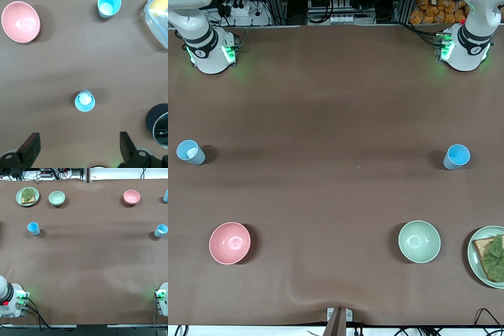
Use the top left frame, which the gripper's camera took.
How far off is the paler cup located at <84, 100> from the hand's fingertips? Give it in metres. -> 0.407 metres
